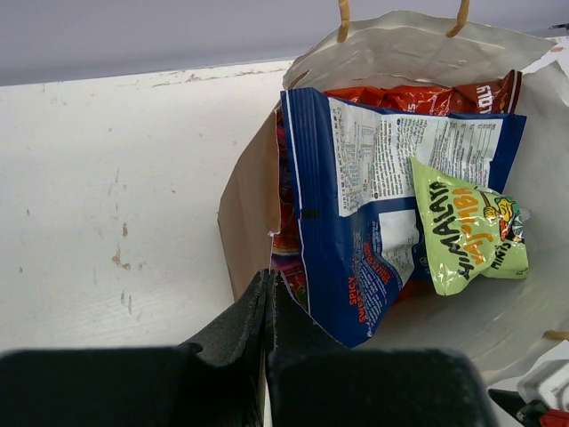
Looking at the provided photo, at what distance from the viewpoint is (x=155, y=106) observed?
43.2cm

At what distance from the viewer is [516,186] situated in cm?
24.3

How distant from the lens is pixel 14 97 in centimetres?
40.1

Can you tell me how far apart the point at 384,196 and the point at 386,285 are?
2.14 inches

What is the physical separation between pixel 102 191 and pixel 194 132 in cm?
12.8

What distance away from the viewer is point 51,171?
38.7cm

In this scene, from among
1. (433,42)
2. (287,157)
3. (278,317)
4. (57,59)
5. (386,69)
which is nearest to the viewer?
(278,317)

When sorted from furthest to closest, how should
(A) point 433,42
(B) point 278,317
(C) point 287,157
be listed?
(A) point 433,42, (C) point 287,157, (B) point 278,317

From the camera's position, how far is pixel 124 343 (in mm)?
356

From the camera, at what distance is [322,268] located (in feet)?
0.566

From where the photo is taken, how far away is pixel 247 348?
73 millimetres

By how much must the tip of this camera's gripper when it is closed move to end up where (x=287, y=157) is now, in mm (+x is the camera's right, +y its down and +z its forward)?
(7, -52, 16)

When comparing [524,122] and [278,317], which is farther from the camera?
[524,122]

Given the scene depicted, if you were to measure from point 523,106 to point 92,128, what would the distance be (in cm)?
43.2

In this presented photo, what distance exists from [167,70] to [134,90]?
5.0 centimetres

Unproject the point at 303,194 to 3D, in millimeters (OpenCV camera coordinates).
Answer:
(6, -10, 165)

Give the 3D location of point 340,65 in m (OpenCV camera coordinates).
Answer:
(0.030, -0.090, 0.206)

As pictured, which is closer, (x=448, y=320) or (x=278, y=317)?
(x=278, y=317)

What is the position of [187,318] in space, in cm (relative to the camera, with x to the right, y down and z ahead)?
(-11.2, 11.0, 37.5)

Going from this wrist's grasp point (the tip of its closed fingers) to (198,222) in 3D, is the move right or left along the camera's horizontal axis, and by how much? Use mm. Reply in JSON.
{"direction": "left", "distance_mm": 99}

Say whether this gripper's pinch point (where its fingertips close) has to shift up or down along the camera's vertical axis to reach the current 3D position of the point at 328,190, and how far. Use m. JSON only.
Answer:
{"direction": "up", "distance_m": 0.036}

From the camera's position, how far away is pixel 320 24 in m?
0.473

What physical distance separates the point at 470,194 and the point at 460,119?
50 millimetres

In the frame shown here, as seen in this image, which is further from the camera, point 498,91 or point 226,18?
point 226,18

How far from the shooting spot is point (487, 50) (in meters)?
0.211

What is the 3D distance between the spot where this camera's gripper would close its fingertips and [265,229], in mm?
29

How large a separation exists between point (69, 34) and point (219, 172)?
220 millimetres
